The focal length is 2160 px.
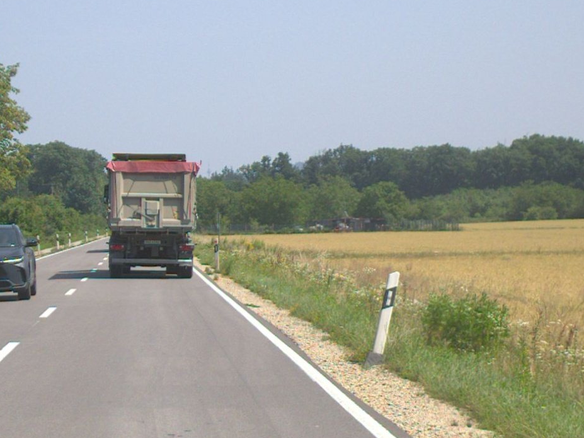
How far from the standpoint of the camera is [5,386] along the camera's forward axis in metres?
20.2

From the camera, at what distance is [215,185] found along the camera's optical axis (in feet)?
203

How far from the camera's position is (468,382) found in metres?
20.3

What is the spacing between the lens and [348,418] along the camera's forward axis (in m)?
17.0

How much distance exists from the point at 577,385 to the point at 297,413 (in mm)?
3367

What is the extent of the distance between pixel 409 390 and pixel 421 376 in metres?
1.77

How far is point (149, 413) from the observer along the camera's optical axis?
57.4ft

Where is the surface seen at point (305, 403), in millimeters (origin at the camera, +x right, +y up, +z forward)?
(121, -1579, 18581)

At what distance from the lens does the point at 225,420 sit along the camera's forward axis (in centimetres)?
1690

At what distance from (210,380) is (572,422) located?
5.79 metres

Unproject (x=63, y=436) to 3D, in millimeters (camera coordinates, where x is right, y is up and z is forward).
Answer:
(-1645, -1561, 15521)

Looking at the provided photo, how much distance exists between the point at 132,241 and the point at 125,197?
10.9 m

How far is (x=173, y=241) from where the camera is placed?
62.0 m

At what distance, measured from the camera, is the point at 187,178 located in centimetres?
6185

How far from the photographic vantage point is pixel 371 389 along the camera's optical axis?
20728 millimetres

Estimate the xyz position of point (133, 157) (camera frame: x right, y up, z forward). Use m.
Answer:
(-4.55, 1.74, 61.83)

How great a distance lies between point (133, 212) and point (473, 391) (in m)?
41.8
